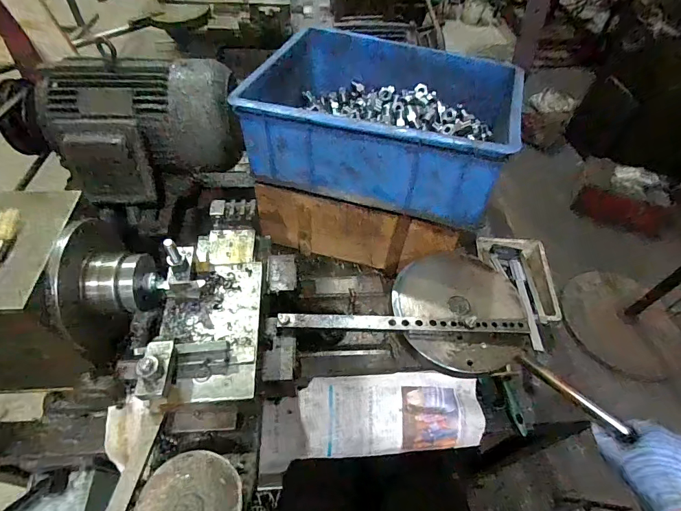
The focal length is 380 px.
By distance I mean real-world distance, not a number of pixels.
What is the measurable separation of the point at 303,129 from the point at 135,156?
274mm

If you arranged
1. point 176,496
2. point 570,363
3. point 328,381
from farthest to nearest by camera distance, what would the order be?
point 570,363 → point 328,381 → point 176,496

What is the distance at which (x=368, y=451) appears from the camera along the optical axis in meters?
0.561

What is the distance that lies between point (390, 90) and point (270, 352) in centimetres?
51.7

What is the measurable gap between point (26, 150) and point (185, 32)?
69.7 centimetres

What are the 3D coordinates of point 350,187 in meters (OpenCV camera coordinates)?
(0.016, -0.105, 0.600)

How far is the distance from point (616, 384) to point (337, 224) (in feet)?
4.328

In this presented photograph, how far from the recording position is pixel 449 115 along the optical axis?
2.195 feet

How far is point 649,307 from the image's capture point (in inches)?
56.88

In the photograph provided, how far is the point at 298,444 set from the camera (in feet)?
1.813

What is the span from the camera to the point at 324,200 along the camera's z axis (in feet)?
2.123

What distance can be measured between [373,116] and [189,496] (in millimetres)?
581

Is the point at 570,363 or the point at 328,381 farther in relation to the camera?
the point at 570,363

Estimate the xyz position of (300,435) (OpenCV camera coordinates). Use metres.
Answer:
(-0.058, 0.260, 0.555)

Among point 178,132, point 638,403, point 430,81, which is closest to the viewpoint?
point 178,132

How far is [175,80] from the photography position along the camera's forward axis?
2.041 feet

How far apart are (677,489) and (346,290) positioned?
16.94 inches

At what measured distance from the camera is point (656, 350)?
1.430 meters

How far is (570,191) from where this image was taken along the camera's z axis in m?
2.079

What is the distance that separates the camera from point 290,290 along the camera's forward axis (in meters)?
0.552

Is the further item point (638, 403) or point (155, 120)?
point (638, 403)

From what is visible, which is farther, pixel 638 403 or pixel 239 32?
pixel 638 403

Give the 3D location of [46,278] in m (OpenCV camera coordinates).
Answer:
(-0.283, 0.022, 0.371)
